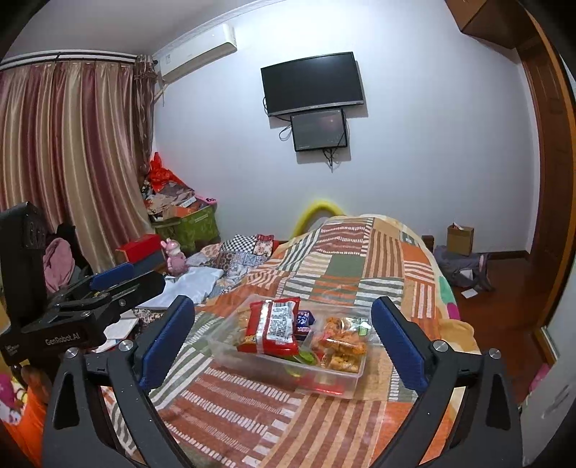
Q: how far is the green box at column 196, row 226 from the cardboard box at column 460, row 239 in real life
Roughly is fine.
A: distance from the cardboard box at column 460, row 239 to the green box at column 196, row 226 is roughly 2.0 metres
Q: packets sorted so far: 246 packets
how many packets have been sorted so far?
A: 246 packets have been sorted so far.
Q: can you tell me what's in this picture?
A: a robot gripper is reaching over a bed with a clear plastic bin of snack packets on it, in a room with striped curtains and two screens on the wall.
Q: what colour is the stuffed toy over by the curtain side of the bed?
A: pink
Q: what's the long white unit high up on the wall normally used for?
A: cooling the room
